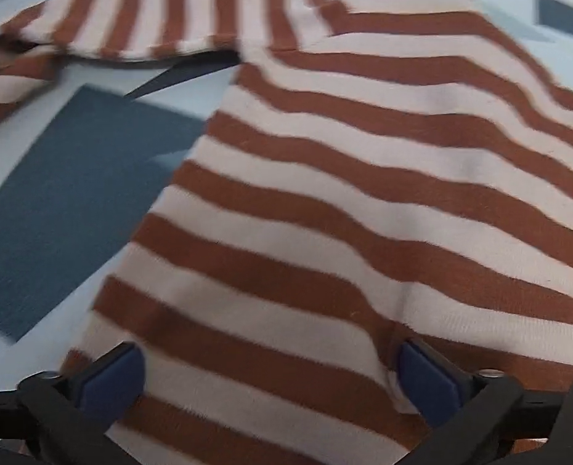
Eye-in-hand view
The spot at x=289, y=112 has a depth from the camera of 0.22 m.
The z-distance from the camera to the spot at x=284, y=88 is 0.23 m.
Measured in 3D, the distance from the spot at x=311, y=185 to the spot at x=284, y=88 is 0.06 m.
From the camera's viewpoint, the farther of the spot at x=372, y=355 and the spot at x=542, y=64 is the spot at x=542, y=64.
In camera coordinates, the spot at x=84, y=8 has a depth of 0.27 m.
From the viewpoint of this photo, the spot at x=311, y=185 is 0.19 m away.
